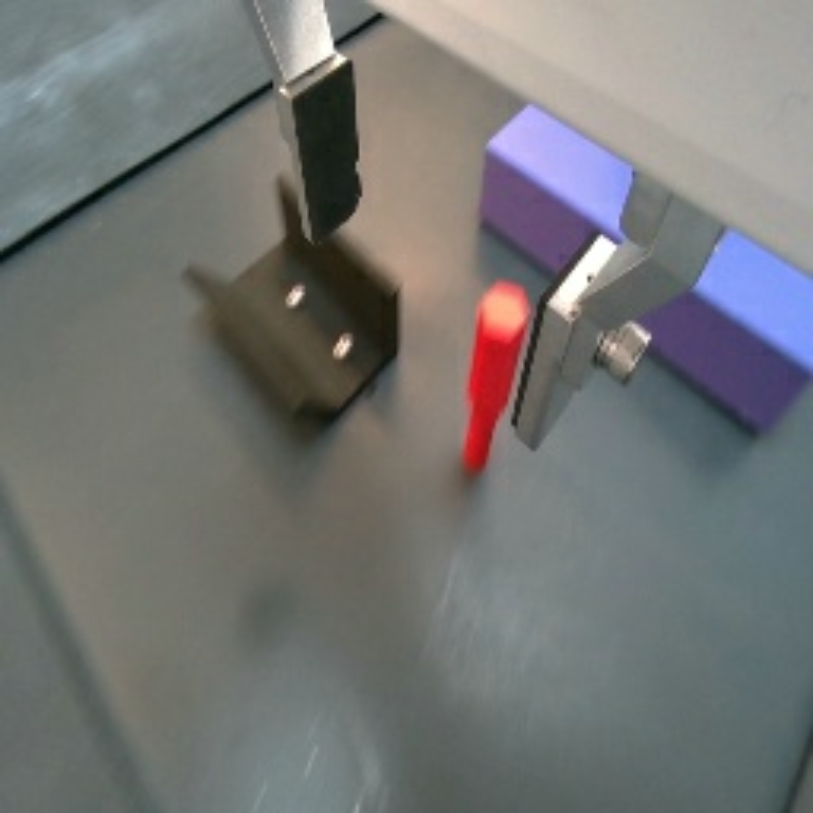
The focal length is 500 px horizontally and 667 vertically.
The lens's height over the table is 0.27 metres.
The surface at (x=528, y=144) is 0.05 metres above the table.
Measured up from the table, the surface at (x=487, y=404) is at 0.06 metres.
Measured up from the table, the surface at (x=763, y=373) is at 0.04 metres.
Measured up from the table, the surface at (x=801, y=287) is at 0.05 metres.
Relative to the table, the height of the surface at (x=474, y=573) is 0.00 metres.
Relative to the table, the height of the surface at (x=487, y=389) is 0.07 metres.
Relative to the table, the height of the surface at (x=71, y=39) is 0.06 metres.
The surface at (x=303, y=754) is 0.00 metres above the table.
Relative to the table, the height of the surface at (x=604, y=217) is 0.05 metres.
